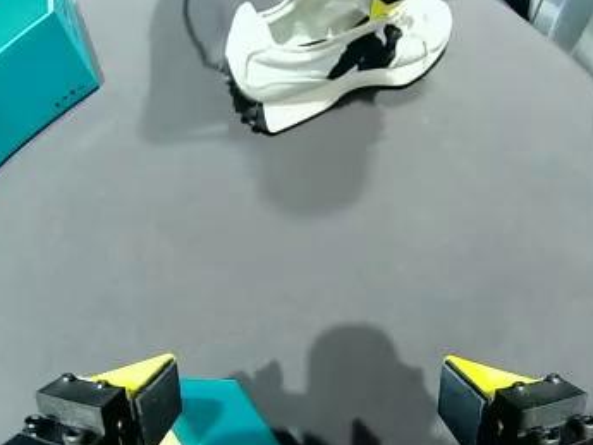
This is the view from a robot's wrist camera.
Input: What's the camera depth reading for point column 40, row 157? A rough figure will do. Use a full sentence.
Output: Measured from the camera, point column 40, row 157 is 38 centimeters away.
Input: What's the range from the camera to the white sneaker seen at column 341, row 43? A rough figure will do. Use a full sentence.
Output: Measured from the camera, the white sneaker seen at column 341, row 43 is 30 centimeters away.
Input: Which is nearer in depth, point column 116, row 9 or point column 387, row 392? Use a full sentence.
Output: Looking at point column 116, row 9 and point column 387, row 392, what sits nearer the lens is point column 387, row 392.
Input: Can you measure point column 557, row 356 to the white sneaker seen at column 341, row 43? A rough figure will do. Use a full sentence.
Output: A string stretched from point column 557, row 356 to the white sneaker seen at column 341, row 43 would measure 34 centimeters.
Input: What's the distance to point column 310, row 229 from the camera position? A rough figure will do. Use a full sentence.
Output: From where the picture was taken, point column 310, row 229 is about 31 centimeters away.
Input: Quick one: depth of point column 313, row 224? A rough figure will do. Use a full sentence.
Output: From the viewpoint of this photo, point column 313, row 224 is 31 centimeters away.
